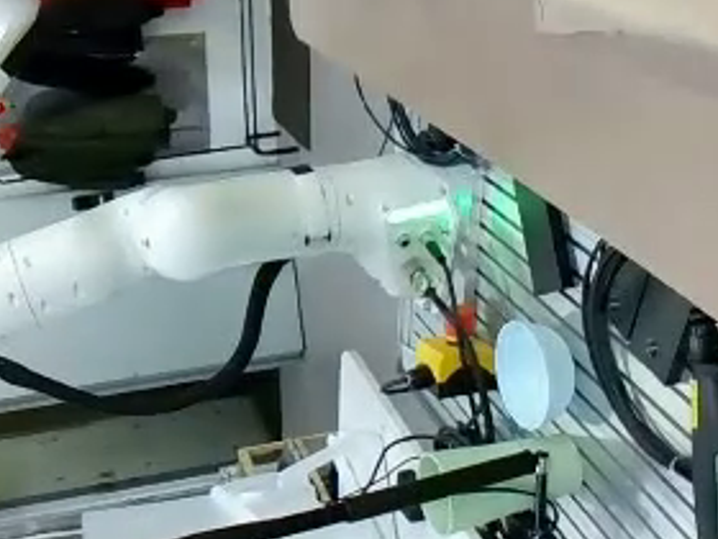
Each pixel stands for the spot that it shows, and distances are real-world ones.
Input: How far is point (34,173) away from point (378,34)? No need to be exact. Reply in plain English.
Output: Straight-line distance, point (34,173) to point (378,34): 370 cm.
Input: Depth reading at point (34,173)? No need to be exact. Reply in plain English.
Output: The camera sees point (34,173) at a depth of 426 cm.
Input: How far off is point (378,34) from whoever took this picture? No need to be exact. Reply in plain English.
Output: Along the camera's viewing axis, point (378,34) is 92 cm out.
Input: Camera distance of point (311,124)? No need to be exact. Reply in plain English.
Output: From the lens, point (311,124) is about 438 cm away.
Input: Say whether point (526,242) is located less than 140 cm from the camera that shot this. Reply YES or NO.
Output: YES
